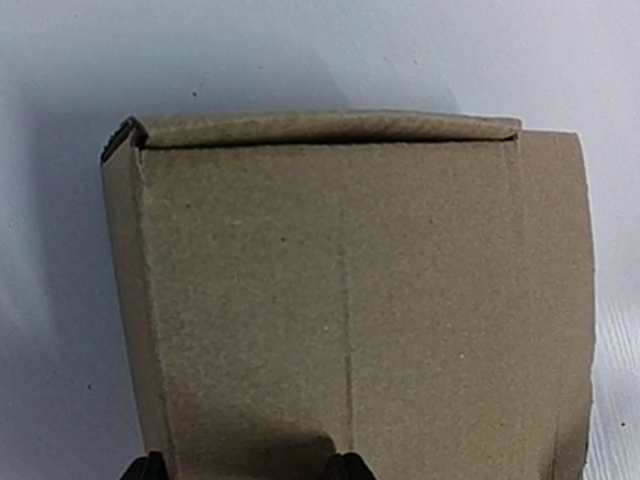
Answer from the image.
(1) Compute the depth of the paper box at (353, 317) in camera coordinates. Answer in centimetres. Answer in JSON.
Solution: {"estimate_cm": 9.7}
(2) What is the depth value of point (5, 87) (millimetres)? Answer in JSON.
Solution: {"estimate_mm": 105}
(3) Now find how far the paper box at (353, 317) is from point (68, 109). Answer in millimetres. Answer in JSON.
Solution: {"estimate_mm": 85}
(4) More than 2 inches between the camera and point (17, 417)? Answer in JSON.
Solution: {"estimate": true}
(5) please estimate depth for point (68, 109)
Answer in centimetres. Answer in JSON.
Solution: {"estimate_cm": 11.4}
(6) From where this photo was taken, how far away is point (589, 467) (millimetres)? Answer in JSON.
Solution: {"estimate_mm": 243}
